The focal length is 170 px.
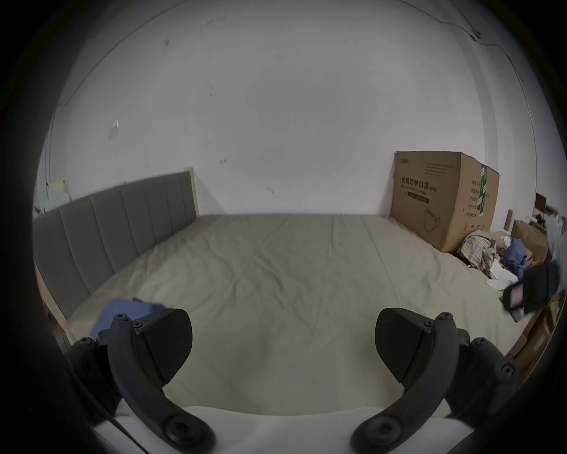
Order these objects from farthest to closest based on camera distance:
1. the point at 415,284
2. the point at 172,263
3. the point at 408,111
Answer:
the point at 408,111
the point at 172,263
the point at 415,284

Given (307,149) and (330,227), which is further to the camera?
(307,149)

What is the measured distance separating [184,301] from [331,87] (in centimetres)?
136.2

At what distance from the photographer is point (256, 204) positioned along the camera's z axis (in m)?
1.173

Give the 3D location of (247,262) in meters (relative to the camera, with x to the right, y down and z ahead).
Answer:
(-0.131, 0.125, 0.585)

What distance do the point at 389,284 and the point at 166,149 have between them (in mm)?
1624

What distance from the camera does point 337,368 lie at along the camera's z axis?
0.229 meters

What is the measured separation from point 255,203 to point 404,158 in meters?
1.098

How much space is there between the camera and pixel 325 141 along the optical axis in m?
0.984

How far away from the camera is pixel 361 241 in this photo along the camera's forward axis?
72.6 cm

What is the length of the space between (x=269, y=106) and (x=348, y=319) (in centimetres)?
119.6

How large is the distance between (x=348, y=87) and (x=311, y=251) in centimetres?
110.1

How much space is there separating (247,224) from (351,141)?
867mm

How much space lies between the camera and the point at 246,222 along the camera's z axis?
1.001m

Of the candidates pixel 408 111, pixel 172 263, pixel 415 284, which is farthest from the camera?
pixel 408 111

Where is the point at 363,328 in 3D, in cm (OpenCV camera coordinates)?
(18.2, 23.1, 31.0)

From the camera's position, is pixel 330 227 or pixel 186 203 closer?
pixel 330 227

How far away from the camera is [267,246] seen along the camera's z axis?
0.702m

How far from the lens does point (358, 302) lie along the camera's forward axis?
39.0cm

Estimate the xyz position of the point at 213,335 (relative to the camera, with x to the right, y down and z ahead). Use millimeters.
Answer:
(-156, 238, 298)

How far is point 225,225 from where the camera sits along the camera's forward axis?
0.952 m

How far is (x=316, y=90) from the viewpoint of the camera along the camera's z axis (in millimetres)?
851
